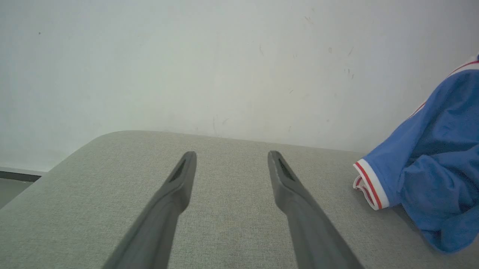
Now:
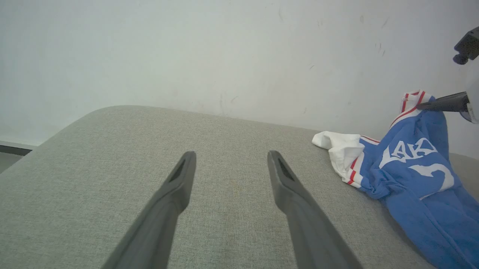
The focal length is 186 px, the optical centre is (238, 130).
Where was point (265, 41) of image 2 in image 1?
[249, 71]
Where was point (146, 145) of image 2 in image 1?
[149, 164]
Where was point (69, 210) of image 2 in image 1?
[88, 219]
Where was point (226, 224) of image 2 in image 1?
[218, 224]
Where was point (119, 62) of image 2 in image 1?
[122, 92]
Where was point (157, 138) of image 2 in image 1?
[158, 158]
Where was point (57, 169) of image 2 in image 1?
[74, 186]
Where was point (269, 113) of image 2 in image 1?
[258, 132]
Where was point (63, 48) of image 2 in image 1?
[70, 81]
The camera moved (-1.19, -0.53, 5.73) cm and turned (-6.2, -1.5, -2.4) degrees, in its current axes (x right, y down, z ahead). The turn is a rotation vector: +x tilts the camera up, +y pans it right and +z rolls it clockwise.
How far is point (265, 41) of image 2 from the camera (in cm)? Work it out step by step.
Same point in image 1: (249, 71)
Lens distortion: small
Corrected for the turn = (249, 71) rotated by (6.2, 1.5, 2.4) degrees = (257, 48)
Disparity in x = 257 − 265 = -8 px, too small to triangulate
Depth ≈ 48.1 cm
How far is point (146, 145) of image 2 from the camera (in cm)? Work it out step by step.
Same point in image 1: (149, 164)
Lens distortion: small
Corrected for the turn = (149, 164) rotated by (6.2, 1.5, 2.4) degrees = (155, 140)
Disparity in x = 155 − 146 = 9 px, too small to triangulate
Depth ≈ 29.7 cm
